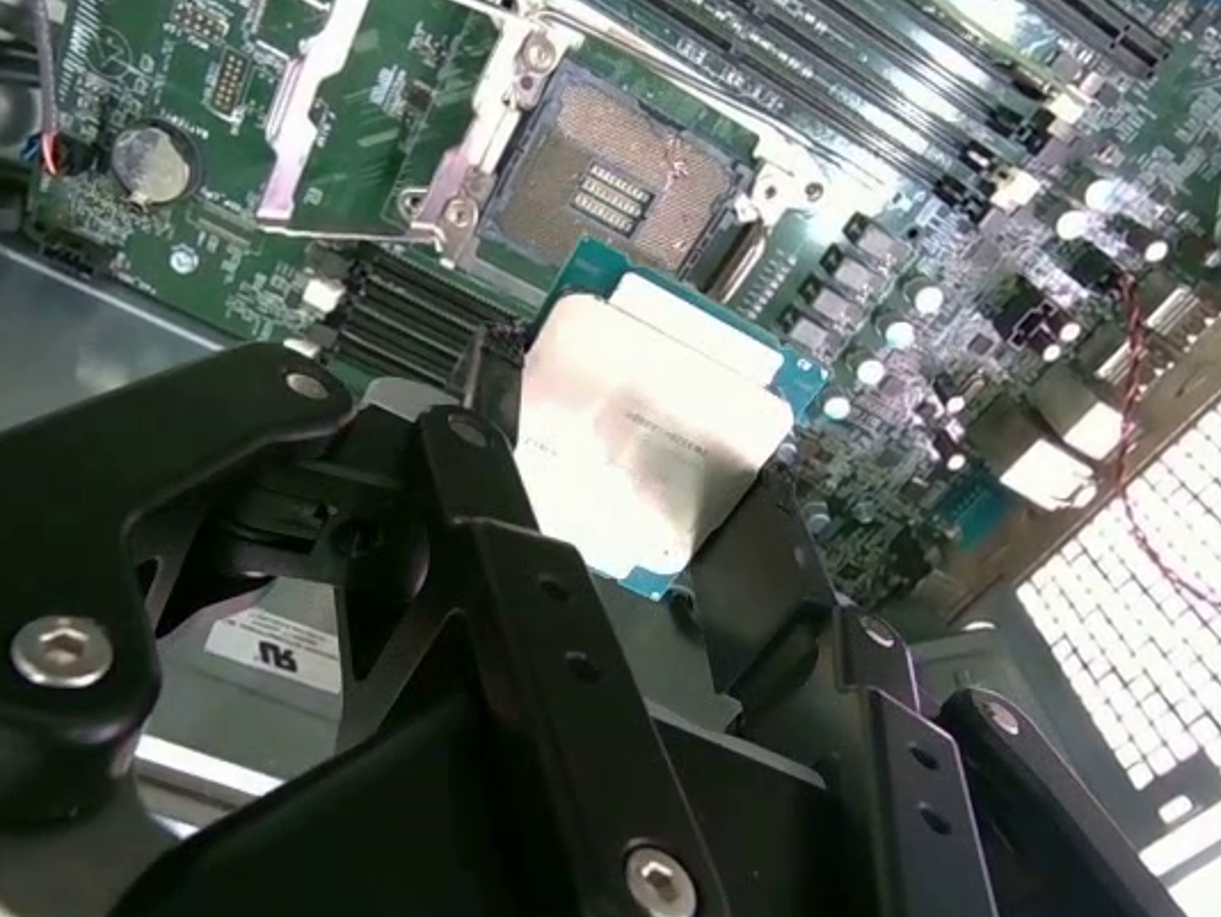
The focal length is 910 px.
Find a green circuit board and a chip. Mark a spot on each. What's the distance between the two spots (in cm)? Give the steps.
Green circuit board: at (895, 60), depth: about 22.5 cm
Chip: at (607, 172), depth: about 24.1 cm
Gap in the image plane: about 7.5 cm
Depth gap = 24.1 - 22.5 = 1.6 cm
Total distance = sqrt(gap in the image plane^2 + depth gap^2) = sqrt(7.5^2 + 1.6^2) = 7.7 cm
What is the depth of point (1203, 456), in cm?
23.8
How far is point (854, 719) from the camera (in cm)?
9.9
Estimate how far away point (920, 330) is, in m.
0.27
